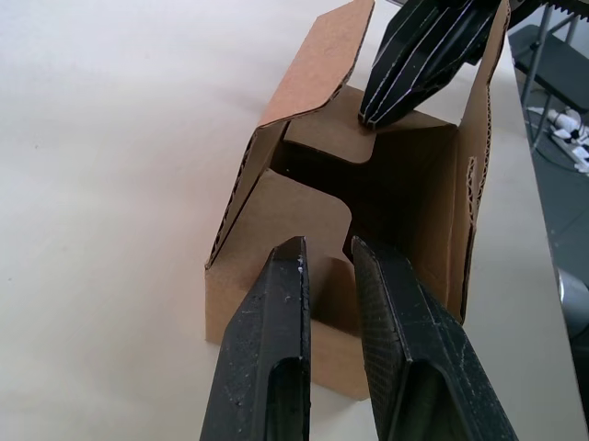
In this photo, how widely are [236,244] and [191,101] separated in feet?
0.472

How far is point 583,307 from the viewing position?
1.091 feet

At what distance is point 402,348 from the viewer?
0.059m

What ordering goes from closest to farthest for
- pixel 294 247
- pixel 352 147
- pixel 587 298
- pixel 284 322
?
pixel 284 322 < pixel 294 247 < pixel 352 147 < pixel 587 298

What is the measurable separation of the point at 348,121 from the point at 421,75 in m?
0.032

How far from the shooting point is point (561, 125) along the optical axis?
1.416 m

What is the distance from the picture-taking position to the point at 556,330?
190 mm

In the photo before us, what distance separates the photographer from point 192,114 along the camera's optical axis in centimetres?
21.1

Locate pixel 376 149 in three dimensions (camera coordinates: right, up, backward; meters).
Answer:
(0.037, 0.032, -0.162)

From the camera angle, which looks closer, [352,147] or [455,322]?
[455,322]

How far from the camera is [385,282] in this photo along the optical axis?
71 mm

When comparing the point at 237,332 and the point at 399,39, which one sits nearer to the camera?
the point at 237,332

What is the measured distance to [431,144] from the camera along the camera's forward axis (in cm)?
15.4

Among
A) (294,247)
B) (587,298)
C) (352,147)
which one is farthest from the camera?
(587,298)

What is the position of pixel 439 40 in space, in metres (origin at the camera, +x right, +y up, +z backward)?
(0.056, 0.069, -0.139)

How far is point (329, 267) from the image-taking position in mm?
108

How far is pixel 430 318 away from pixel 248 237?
0.059m

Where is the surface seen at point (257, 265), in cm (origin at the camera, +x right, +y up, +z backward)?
(-1.0, -1.3, -10.2)

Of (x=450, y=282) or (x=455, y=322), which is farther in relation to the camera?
(x=450, y=282)

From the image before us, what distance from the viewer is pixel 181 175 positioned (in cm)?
18.4
